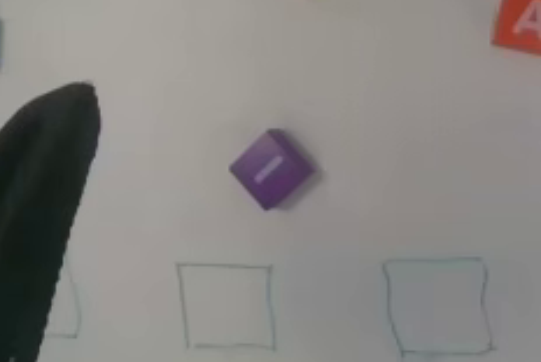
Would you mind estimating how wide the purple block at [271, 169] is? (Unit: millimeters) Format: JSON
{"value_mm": 32}

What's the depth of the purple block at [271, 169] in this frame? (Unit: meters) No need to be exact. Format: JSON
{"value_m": 0.38}

